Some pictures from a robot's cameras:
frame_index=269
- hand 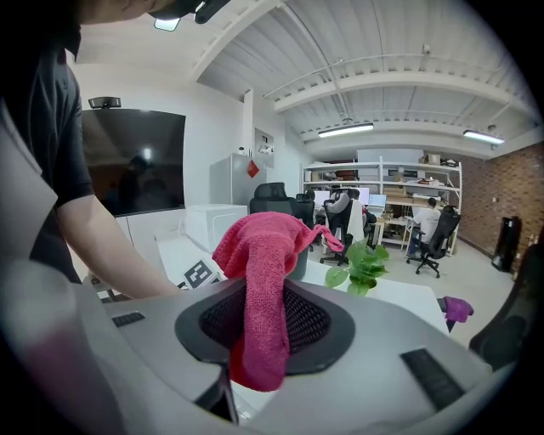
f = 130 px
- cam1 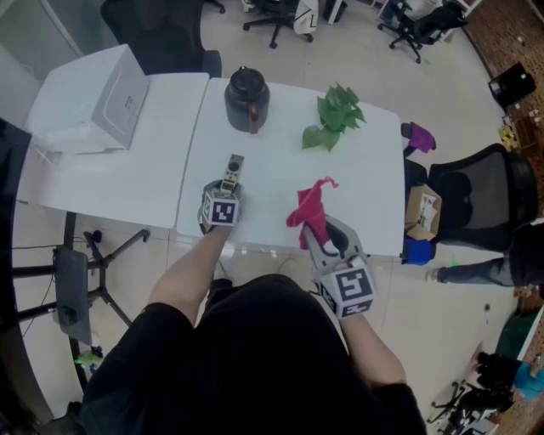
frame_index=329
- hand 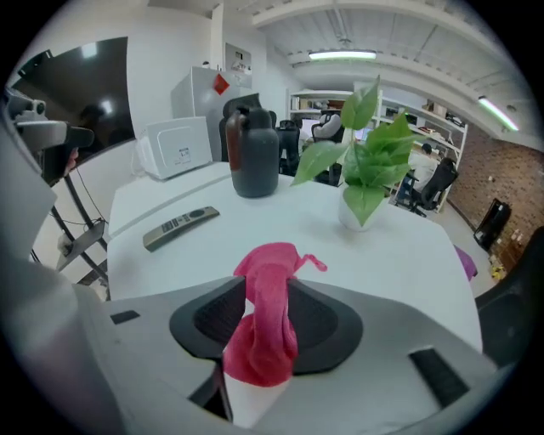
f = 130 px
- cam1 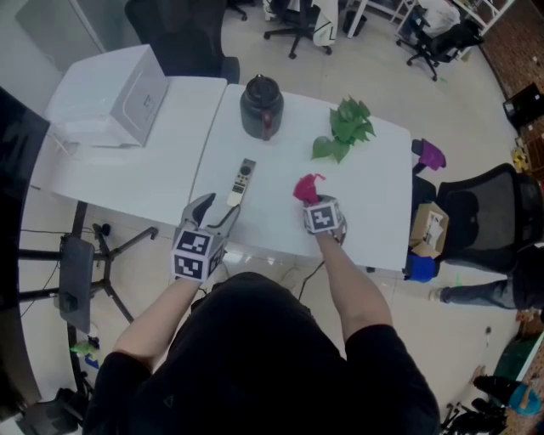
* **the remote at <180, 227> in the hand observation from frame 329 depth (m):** 0.23
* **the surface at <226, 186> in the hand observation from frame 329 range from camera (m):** 0.43
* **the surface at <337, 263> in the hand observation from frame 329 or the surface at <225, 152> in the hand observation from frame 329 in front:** surface at <337, 263> in the hand observation from frame 329
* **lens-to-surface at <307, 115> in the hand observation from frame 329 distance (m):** 2.43
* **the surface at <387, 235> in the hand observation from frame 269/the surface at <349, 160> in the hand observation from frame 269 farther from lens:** surface at <349, 160> in the hand observation from frame 269
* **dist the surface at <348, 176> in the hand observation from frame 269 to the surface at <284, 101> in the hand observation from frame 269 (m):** 3.50
